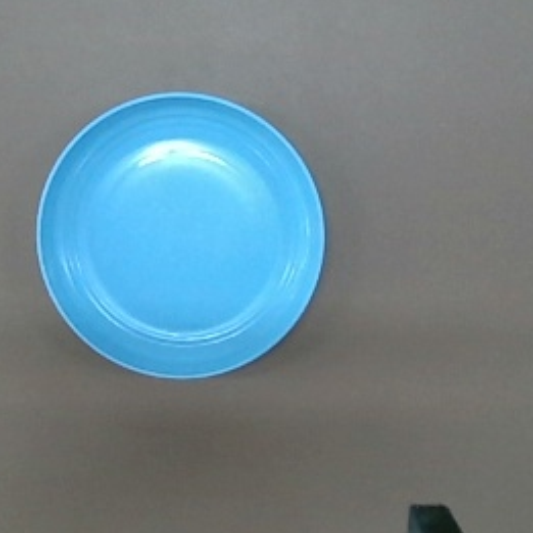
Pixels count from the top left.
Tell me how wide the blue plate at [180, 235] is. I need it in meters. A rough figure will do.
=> Around 0.20 meters across.
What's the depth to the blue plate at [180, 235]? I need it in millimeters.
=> Maybe 561 millimeters.
